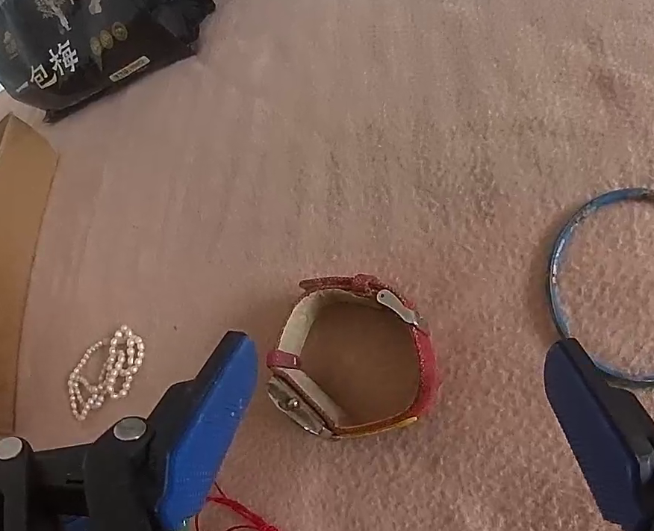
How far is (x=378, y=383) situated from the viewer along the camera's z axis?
160 mm

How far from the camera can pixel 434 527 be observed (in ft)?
0.440

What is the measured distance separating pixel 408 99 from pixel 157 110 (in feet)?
0.637

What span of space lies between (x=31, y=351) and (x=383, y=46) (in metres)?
0.306

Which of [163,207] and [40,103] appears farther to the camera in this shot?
[40,103]

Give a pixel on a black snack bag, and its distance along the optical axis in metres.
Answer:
(71, 17), 0.295 metres

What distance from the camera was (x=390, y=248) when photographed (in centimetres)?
17.7

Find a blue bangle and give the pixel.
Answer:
(642, 286)

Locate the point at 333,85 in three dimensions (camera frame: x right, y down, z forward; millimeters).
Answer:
(2, -93, 227)

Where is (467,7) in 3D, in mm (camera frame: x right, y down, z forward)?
(71, -136, 206)

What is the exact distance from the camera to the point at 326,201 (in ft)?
0.654

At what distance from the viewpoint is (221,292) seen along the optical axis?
0.685ft

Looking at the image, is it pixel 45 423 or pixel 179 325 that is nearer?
pixel 179 325

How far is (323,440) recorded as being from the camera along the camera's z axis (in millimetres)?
163

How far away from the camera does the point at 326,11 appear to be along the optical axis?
0.258 meters

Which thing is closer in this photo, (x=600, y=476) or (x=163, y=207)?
(x=600, y=476)

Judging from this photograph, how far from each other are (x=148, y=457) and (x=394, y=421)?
8.9 cm

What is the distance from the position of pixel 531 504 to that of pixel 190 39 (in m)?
0.355

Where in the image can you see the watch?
(354, 361)

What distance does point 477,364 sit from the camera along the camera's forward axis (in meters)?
0.146
